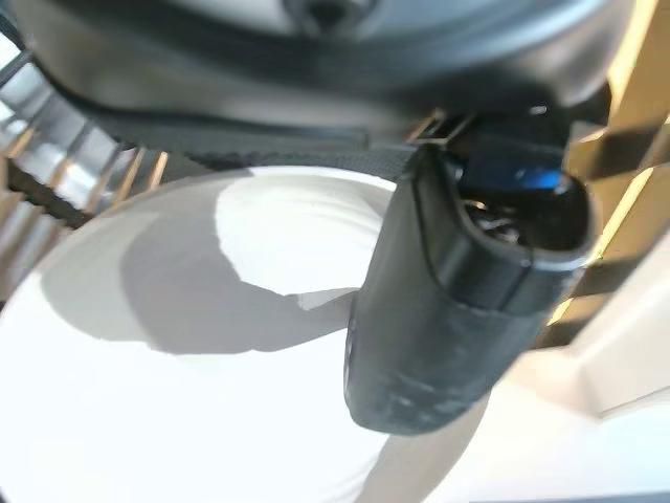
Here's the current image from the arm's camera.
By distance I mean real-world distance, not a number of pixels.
> distance pixel (335, 254) and pixel (102, 476)
13.6 cm
> how far pixel (497, 146) from pixel (453, 453)
15.2 cm
> Give me the range from the camera to pixel (453, 453).
15.3 cm
> Find the depth of pixel (231, 212).
11.5 cm
> Estimate the camera's range to pixel (307, 342).
15.4 cm
